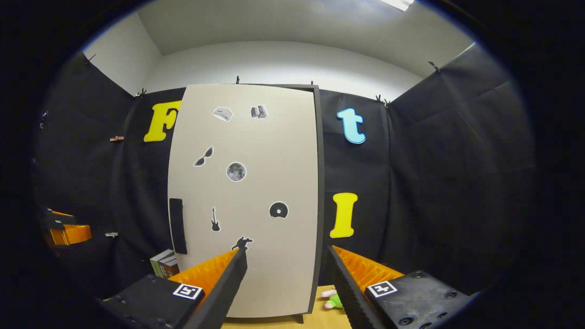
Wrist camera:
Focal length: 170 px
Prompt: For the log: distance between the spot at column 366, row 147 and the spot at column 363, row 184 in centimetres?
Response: 26 cm

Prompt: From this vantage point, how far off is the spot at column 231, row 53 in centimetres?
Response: 95 cm

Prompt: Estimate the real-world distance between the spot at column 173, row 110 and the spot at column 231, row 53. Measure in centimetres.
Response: 64 cm

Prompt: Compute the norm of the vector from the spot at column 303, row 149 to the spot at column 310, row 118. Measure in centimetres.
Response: 10 cm

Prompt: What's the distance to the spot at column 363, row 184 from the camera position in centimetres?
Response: 97 cm

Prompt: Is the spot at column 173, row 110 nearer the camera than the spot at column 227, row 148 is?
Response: No

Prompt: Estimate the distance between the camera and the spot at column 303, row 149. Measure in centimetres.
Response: 40 cm

